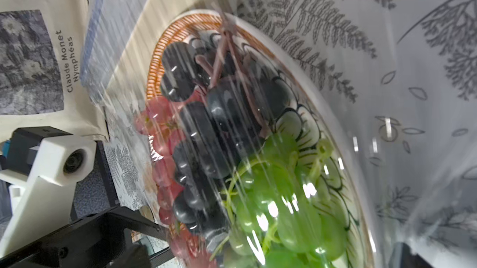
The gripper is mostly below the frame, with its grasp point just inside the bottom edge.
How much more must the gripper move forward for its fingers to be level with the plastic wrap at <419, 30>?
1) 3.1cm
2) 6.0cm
1) 3.1cm
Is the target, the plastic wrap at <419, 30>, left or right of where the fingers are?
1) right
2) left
1) right
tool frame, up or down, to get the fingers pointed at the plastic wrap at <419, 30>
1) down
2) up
2) up
